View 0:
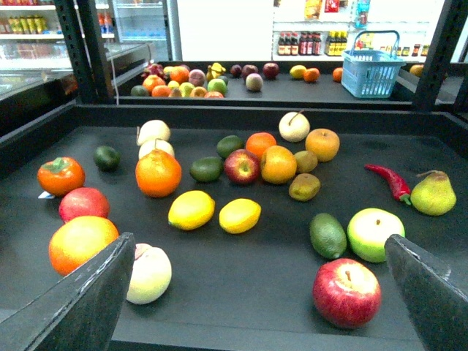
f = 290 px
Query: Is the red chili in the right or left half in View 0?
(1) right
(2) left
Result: 1
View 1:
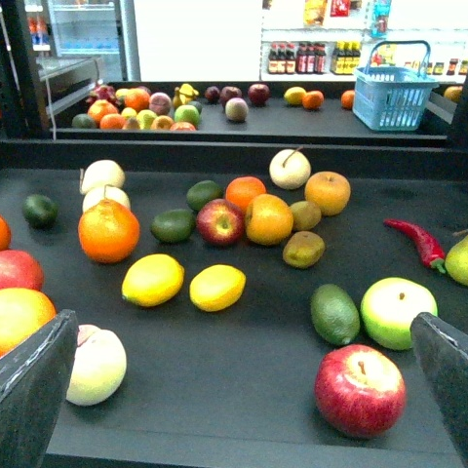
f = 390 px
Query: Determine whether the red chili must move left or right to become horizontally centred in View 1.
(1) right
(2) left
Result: 2
